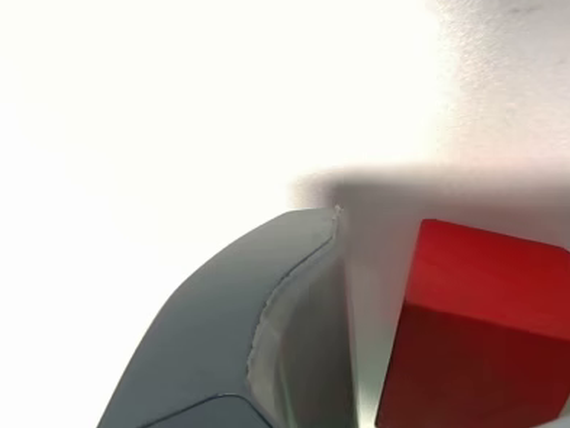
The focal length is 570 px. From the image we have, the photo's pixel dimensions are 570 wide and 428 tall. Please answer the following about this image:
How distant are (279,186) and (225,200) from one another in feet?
0.06

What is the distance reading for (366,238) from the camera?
157 mm

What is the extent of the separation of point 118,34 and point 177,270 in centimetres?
7.0

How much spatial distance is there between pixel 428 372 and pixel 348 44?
0.08 metres

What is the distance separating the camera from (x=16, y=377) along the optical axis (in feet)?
0.76

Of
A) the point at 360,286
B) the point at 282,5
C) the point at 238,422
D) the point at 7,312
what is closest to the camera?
the point at 238,422

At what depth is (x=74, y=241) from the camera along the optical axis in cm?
18.9

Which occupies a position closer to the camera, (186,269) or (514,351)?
(514,351)

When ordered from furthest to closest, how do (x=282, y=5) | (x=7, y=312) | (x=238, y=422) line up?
(x=7, y=312)
(x=282, y=5)
(x=238, y=422)

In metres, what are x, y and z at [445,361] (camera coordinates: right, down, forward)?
(0.034, 0.032, 0.116)

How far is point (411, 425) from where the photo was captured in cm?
12.4

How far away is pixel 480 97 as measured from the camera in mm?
132

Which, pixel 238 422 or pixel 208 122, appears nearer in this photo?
pixel 238 422

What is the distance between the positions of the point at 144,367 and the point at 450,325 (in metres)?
0.06

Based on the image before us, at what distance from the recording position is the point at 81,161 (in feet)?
0.57

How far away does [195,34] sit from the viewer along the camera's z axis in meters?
0.15

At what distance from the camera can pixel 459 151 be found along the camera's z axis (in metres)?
0.14

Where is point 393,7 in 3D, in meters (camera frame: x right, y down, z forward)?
(0.025, -0.046, 0.130)

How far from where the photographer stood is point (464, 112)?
0.13 metres

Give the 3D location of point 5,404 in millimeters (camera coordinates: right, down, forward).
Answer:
(-117, 80, 242)

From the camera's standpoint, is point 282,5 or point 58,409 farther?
point 58,409

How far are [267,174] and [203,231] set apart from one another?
29 mm

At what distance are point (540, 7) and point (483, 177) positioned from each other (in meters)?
0.04
